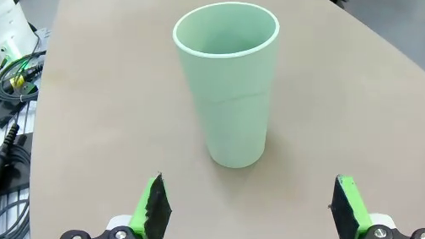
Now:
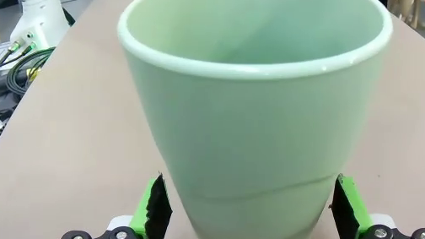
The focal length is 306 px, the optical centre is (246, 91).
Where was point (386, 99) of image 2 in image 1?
[300, 48]
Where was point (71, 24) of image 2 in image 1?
[34, 32]
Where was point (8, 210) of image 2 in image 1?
[66, 172]
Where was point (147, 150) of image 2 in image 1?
[152, 108]
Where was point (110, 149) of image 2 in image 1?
[126, 113]
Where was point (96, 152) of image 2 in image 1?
[117, 117]
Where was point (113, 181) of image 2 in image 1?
[136, 130]
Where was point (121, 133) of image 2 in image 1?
[129, 102]
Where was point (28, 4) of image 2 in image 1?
out of view
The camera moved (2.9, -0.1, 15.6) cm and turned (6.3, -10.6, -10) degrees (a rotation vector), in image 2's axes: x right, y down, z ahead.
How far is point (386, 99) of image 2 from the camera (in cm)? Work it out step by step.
In image 1: (300, 48)
Lens distortion: too large to triangulate
Depth by eye ≈ 31.2 cm
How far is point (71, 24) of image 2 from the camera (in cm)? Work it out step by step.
In image 1: (34, 32)
Lens distortion: too large to triangulate
Depth by eye ≈ 79.9 cm
